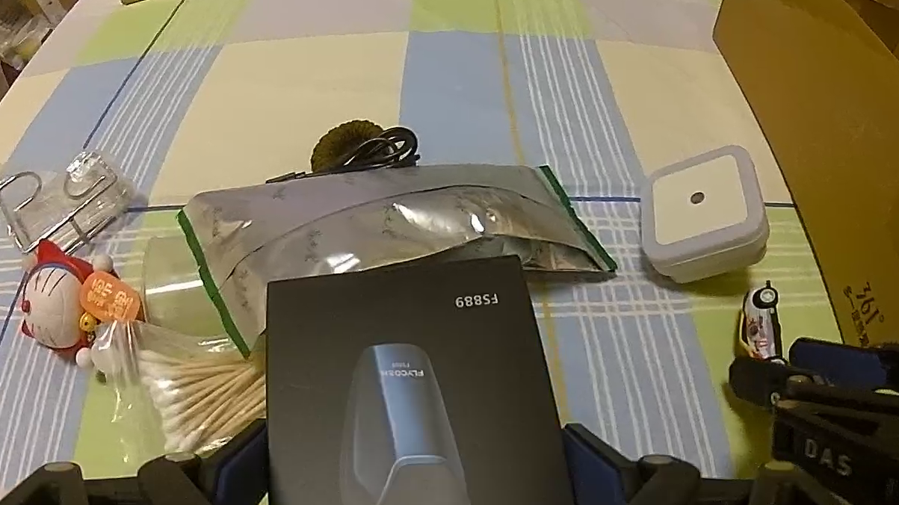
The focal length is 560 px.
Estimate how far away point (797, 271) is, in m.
0.266
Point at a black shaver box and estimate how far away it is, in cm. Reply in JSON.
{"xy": [416, 449], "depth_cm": 13.1}
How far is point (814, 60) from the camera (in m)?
0.251
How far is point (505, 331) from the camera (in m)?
0.150
